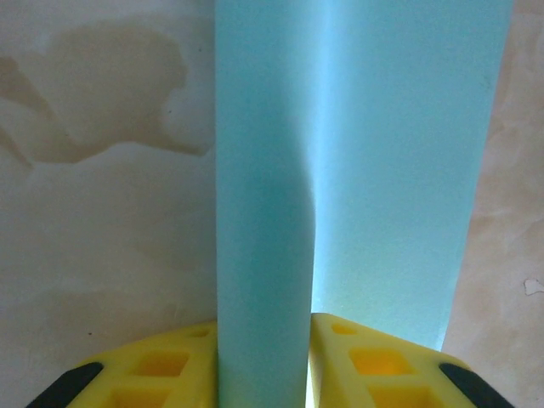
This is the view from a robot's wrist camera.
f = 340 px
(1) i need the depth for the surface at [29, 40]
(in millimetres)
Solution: 62 mm
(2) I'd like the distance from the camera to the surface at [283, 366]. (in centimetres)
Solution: 7.4 cm
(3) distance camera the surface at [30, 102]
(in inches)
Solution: 2.5 in
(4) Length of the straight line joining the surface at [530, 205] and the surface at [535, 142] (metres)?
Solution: 0.022 m
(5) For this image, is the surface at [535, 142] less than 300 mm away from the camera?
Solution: yep
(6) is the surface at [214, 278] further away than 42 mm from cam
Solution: yep
